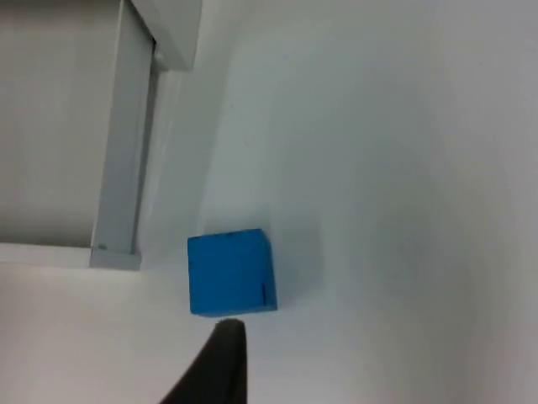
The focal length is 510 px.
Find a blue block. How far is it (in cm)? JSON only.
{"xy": [230, 264], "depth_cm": 31.7}
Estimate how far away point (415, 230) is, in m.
0.354
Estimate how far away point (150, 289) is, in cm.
36.9
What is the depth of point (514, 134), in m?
0.363
